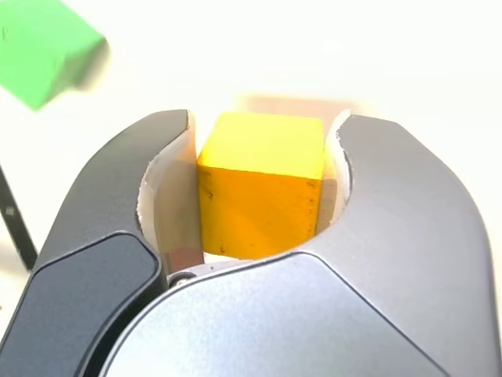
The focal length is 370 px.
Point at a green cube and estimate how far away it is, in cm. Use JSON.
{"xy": [35, 45], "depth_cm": 16.4}
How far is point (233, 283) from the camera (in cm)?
5.8
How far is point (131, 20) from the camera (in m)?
0.19
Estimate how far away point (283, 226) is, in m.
0.12
